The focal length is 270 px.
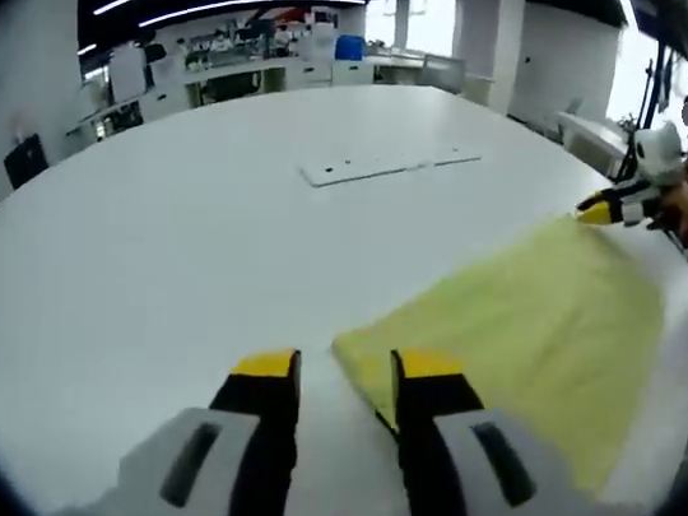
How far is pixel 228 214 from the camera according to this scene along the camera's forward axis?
0.259 m

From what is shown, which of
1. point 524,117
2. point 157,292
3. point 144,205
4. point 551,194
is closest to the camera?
point 157,292

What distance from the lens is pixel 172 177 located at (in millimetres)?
319

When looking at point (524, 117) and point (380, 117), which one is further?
point (524, 117)

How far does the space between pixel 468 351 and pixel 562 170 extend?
0.529 meters

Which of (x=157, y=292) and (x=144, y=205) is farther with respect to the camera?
(x=144, y=205)

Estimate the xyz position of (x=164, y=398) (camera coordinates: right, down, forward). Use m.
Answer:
(-0.113, 0.092, 0.126)

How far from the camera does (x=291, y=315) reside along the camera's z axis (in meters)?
0.181

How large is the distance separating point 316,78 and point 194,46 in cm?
470.5

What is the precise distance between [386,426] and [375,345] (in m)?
0.052

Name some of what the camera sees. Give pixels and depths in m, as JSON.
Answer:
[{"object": "smooth white round table", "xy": [177, 232], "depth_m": 0.237}]

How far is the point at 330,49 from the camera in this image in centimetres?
180.9

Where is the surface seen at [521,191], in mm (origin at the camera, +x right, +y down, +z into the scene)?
(260, -92, 322)

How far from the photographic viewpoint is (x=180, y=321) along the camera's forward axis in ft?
0.551

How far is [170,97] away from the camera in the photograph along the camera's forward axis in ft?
4.613

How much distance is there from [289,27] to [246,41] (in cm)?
106.3

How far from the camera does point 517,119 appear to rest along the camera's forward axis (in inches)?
150.39

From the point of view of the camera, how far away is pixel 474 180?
0.332m
